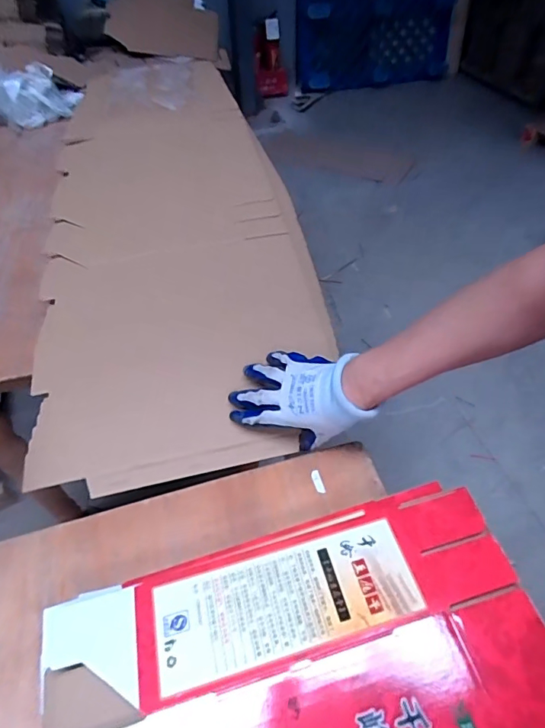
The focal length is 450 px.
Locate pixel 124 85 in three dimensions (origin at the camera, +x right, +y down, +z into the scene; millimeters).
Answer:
(-415, -780, 1211)

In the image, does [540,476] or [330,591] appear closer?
[330,591]

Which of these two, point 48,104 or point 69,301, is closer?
point 69,301

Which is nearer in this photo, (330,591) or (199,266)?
(330,591)

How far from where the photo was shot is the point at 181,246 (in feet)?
2.432

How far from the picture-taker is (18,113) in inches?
43.59

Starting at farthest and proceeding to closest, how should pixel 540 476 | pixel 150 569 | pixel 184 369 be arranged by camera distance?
pixel 540 476 > pixel 184 369 > pixel 150 569

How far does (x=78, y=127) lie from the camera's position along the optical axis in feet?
3.224

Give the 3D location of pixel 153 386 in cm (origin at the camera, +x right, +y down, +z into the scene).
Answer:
(-16.8, 2.9, 64.0)

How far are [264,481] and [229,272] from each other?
0.353 m

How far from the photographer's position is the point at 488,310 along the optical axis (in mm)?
401

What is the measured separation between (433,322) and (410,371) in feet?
0.176

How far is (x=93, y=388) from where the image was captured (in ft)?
2.060

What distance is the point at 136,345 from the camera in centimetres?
67.2

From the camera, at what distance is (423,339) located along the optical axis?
43.5cm

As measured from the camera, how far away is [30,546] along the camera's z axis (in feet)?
1.646

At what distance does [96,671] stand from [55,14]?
250.4 cm

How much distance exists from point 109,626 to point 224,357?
35.7 cm

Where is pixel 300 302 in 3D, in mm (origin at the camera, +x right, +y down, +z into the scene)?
(44, -100, 711)

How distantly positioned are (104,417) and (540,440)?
53.52 inches

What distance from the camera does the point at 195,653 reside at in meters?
0.400

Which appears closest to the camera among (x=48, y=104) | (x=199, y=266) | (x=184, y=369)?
(x=184, y=369)

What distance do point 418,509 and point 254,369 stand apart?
0.249 meters
